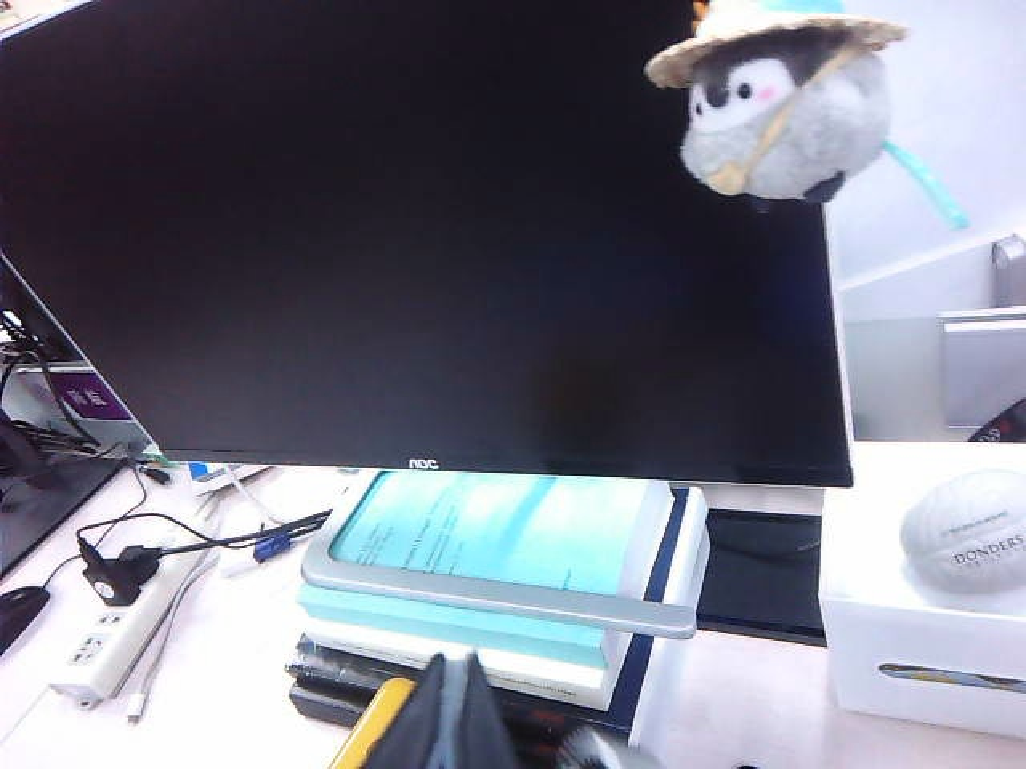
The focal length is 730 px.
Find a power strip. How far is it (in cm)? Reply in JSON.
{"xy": [98, 668], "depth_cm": 66.6}
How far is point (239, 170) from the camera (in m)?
0.37
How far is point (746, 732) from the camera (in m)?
0.47
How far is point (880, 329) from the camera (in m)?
0.49
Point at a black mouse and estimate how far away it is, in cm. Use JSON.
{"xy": [23, 604], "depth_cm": 81.3}
